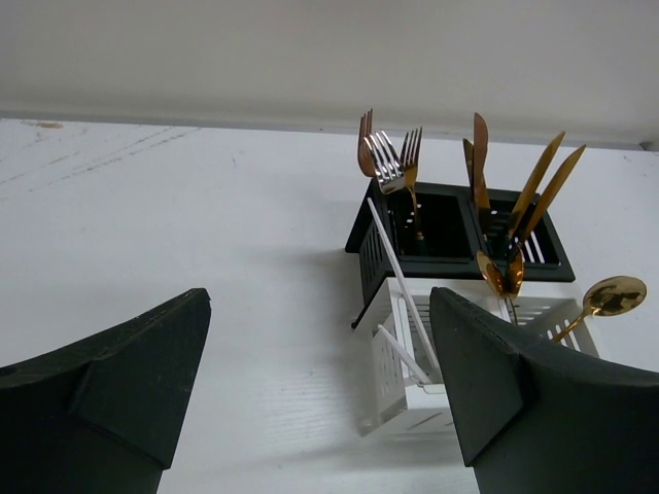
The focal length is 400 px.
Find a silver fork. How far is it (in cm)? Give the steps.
Location: (389, 174)
Edge pixels: (376, 132), (395, 190)
Apparent span = sqrt((395 - 376)**2 + (190 - 132)**2) = 61 px
Actual span ~ 5.6 cm
Depth = focal length * actual span / apparent span = 400 * 5.6 / 61 = 36.7 cm
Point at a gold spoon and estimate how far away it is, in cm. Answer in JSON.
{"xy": [614, 295], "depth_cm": 32.9}
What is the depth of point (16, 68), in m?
0.499
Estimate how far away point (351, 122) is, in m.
0.649
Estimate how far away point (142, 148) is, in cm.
52.9
